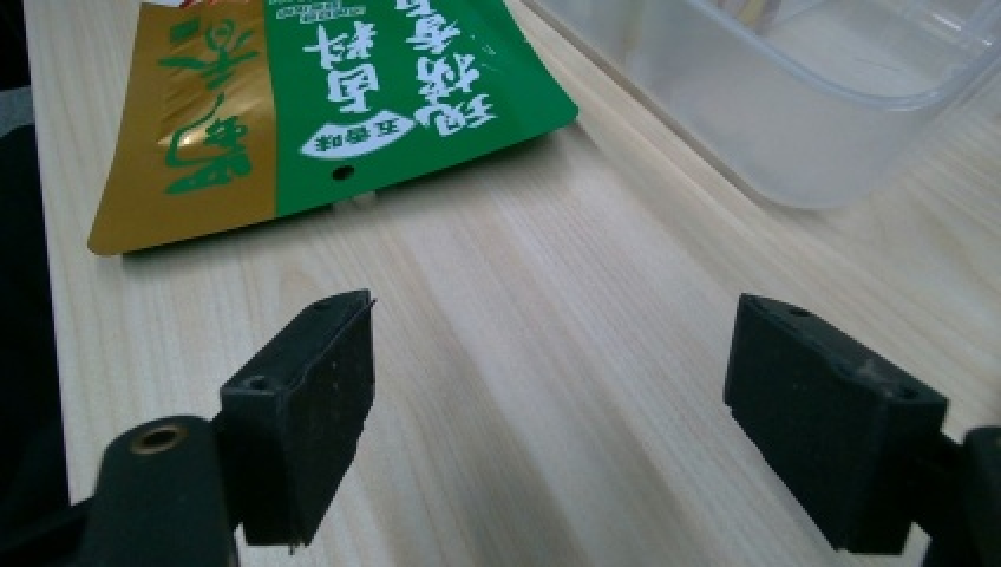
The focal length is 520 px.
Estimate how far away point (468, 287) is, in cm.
15.8
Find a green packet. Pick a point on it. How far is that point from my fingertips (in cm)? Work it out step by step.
Where the fingertips would meet: at (540, 313), depth ≈ 11.2 cm
Green packet: at (303, 102), depth ≈ 19.5 cm
Ahead = object depth - fingertip depth = 19.5 - 11.2 = 8.3 cm
Right of the fingertips ≈ -8.4 cm
Down from the fingertips ≈ -7.6 cm
Distance = √(ahead² + right² + down²) = √(8.3² + (-8.4)² + (-7.6)²) = 14.0 cm
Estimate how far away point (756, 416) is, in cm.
8.9
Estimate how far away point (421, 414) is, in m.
0.138
